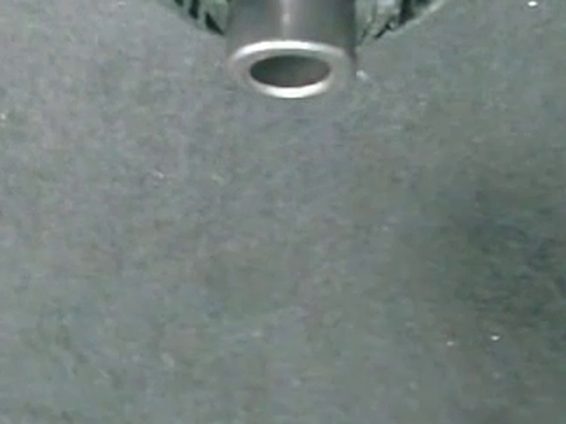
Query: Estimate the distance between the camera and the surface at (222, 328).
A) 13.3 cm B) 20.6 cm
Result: B
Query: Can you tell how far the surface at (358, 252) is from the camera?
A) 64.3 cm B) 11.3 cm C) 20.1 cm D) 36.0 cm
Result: C
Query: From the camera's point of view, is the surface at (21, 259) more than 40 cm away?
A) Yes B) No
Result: B
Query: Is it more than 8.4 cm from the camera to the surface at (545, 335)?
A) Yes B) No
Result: A
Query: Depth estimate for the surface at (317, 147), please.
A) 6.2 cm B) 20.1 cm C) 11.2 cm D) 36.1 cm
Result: B
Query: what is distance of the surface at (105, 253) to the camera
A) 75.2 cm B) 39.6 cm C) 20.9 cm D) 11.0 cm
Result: C
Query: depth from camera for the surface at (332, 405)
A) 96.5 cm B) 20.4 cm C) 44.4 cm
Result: B
